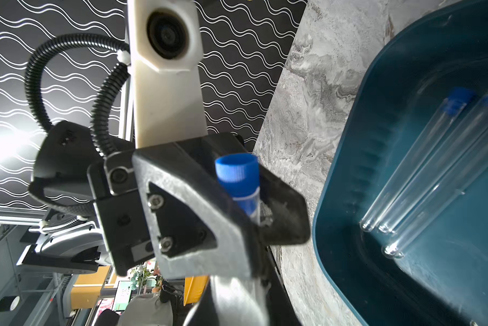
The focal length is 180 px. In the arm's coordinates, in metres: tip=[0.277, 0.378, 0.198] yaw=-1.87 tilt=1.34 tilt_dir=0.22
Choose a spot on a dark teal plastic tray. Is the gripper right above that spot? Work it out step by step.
Dark teal plastic tray: pixel (450, 284)
Spot straight below the gripper: (437, 272)
Error right in the image ≈ 0.006 m
Error up in the image ≈ -0.009 m
Image right, in the arm's axes = (cos(yaw), sin(yaw)) = (cos(-1.87), sin(-1.87)) = (-0.295, -0.956)
Image up, in the arm's axes = (-sin(yaw), cos(yaw)) = (0.956, -0.295)
Move = error right · image right + error up · image up = 0.006 · (-0.295, -0.956) + (-0.009) · (0.956, -0.295) = (-0.010, -0.003) m
Target = tip + move = (0.277, 0.378) + (-0.010, -0.003) = (0.267, 0.375) m
Length of the move = √((-0.010)² + (-0.003)²) = 0.010 m
Lined up (within 0.02 m)? 0.010 < 0.02, so yes
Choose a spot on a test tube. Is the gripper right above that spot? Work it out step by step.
Test tube: pixel (459, 97)
Spot straight below the gripper: (437, 272)
Error right in the image ≈ 0.077 m
Error up in the image ≈ 0.122 m
Image right, in the arm's axes = (cos(yaw), sin(yaw)) = (cos(-1.87), sin(-1.87)) = (-0.295, -0.956)
Image up, in the arm's axes = (-sin(yaw), cos(yaw)) = (0.956, -0.295)
Move = error right · image right + error up · image up = 0.077 · (-0.295, -0.956) + 0.122 · (0.956, -0.295) = (0.094, -0.110) m
Target = tip + move = (0.277, 0.378) + (0.094, -0.110) = (0.371, 0.268) m
Length of the move = √(0.094² + (-0.110)²) = 0.145 m
Lined up (within 0.02 m)? 0.145 ≥ 0.02, so no
